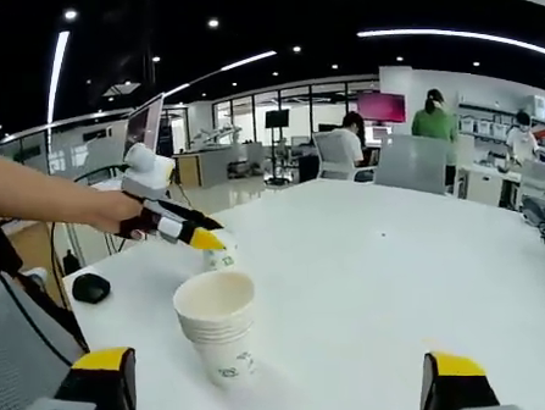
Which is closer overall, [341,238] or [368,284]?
[368,284]

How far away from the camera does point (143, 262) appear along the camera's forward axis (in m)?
0.507

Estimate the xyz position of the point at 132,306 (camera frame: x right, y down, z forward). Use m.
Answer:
(-0.230, 0.160, 0.350)

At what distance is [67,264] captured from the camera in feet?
5.463

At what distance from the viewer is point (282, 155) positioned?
16.851 feet

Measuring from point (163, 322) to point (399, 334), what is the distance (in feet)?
1.046

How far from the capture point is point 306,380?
21.8 cm

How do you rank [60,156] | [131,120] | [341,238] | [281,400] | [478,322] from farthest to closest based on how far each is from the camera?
[60,156]
[131,120]
[341,238]
[478,322]
[281,400]

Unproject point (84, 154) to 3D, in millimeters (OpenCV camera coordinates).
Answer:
(-4108, -1215, 4487)

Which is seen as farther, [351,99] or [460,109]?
[351,99]

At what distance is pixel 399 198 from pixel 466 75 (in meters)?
4.610

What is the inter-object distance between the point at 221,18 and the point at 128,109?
3.314 metres

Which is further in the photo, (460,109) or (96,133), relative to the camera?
(96,133)

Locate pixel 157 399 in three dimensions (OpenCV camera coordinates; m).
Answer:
(-0.120, 0.195, 0.187)

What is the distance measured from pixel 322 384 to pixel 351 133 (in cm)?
229.5

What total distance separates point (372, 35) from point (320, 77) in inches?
85.49

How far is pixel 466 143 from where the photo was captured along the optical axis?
2.163 meters

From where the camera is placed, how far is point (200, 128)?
5.427 m

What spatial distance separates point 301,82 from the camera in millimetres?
5310

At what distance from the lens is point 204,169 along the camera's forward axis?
494.6 centimetres

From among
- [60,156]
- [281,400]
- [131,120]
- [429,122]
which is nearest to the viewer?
[281,400]

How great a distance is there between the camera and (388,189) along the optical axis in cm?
106.1

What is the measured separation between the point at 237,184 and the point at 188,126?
5.857ft
